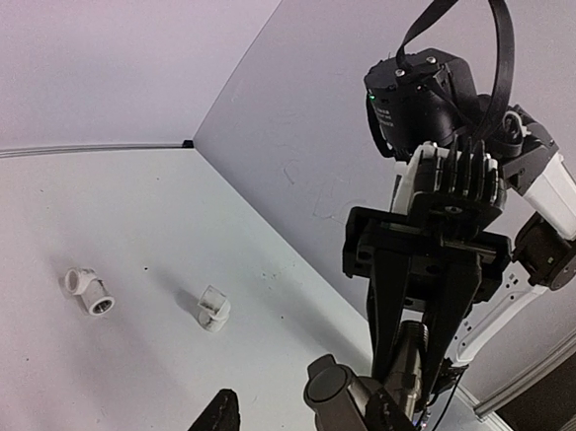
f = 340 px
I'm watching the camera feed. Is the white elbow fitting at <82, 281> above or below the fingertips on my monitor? above
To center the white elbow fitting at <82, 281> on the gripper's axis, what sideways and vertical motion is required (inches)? 10.5 left, 4.4 down
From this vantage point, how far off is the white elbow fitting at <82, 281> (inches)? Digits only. 13.3
